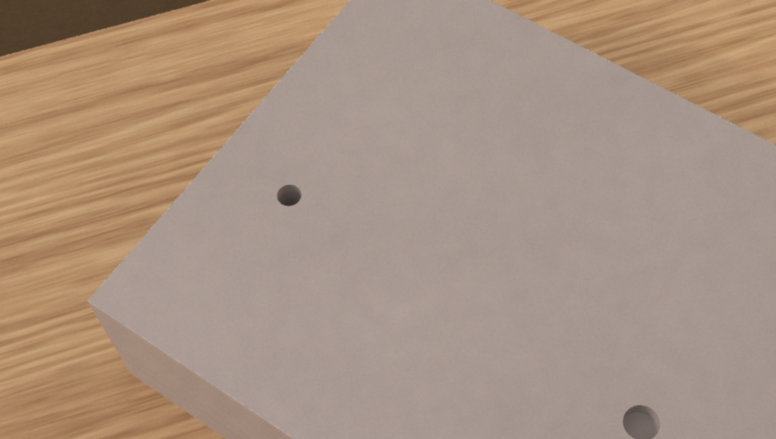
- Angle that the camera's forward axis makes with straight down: 29 degrees
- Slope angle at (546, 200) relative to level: 0 degrees
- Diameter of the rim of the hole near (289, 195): 0.8 cm
